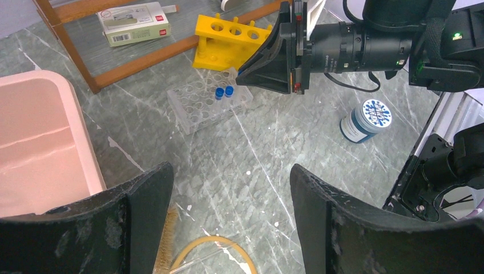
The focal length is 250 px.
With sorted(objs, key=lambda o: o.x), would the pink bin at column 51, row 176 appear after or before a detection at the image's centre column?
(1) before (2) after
1
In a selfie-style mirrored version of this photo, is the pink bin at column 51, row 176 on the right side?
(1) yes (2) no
1
